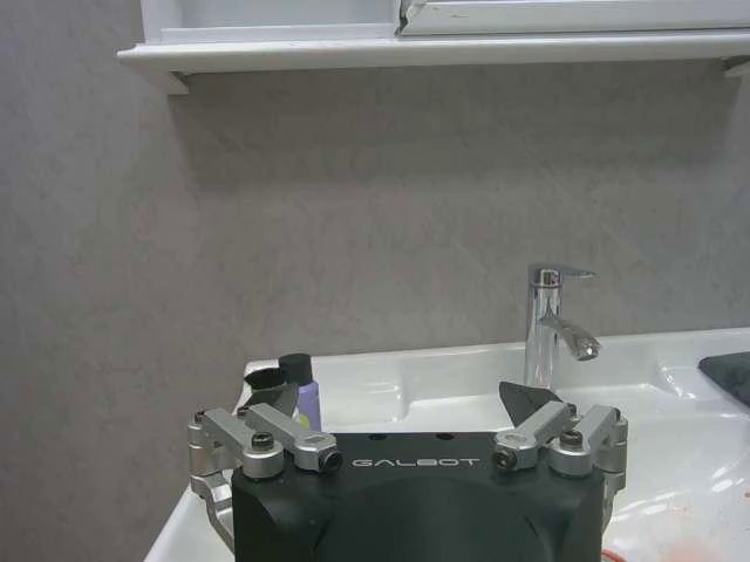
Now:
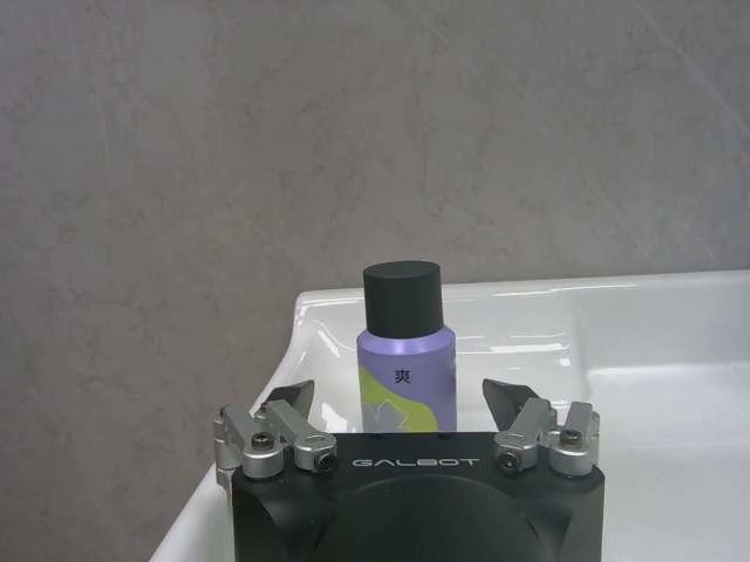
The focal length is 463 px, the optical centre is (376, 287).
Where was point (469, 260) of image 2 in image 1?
[346, 341]
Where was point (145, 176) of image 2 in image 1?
[154, 295]
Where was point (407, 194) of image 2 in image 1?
[309, 305]
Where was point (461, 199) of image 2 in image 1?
[339, 307]
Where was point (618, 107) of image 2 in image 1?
[420, 259]
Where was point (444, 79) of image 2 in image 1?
[328, 244]
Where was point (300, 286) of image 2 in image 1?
[248, 358]
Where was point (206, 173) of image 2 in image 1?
[192, 294]
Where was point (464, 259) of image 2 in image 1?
[343, 340]
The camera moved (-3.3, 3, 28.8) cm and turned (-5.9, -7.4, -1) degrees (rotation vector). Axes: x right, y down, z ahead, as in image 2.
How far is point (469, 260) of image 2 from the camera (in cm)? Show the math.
Match in image 1: (346, 341)
Lens distortion: small
With the camera's turn undone = (346, 341) rotated by (5.9, 7.4, 1) degrees = (405, 293)
Shift in x = 405 - 469 = -64 px
Pixels from centre = 405 - 376 = 29 px
Depth = (focal length * move right - pixels from centre * move ahead) / shift = (463 * (-3.3) - 29 * 28.8) / (-64) = (-1527.9 - 835.2) / (-64) = -2363.1 / (-64) = 36.9 cm
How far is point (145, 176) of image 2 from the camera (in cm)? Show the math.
Match in image 1: (154, 295)
Lens distortion: small
With the camera's turn undone = (154, 295) rotated by (5.9, 7.4, 1) degrees = (223, 245)
Shift in x = 223 - 145 = 78 px
Pixels from centre = 223 - 376 = -153 px
Depth = (focal length * move right - pixels from centre * move ahead) / shift = (463 * (-3.3) - (-153) * 28.8) / 78 = (-1527.9 - (-4406.4)) / 78 = 2878.5 / 78 = 36.9 cm
